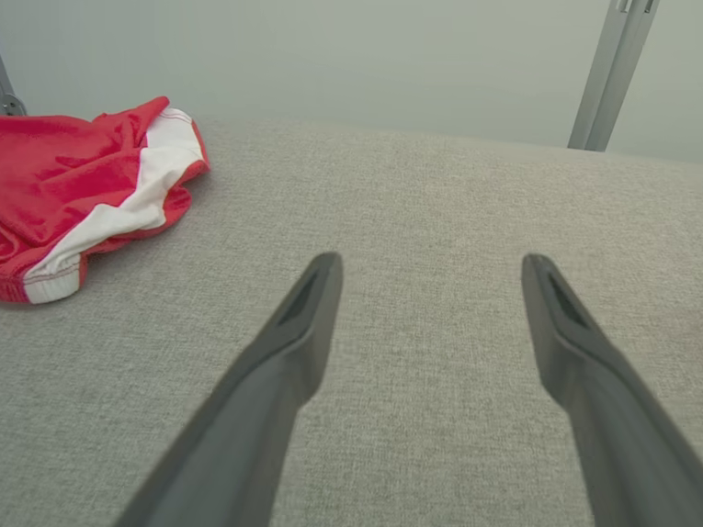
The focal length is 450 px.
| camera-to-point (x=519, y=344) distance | 0.216 m |
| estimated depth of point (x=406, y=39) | 0.644 m |
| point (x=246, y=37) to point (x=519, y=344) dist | 0.634 m |
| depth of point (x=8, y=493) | 0.177 m |
